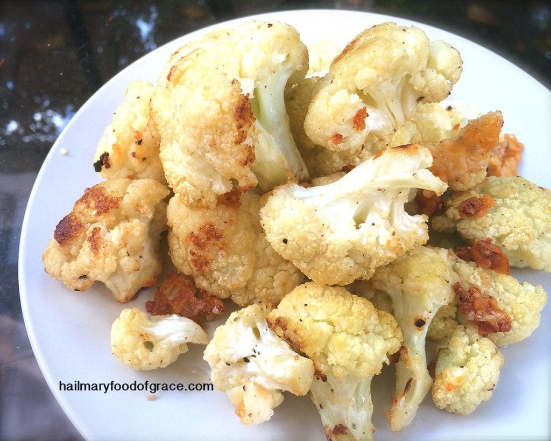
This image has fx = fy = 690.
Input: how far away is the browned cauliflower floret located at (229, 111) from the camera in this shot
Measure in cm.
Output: 21.0 cm
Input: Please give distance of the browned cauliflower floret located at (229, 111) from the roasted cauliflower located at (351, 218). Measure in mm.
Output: 53 mm
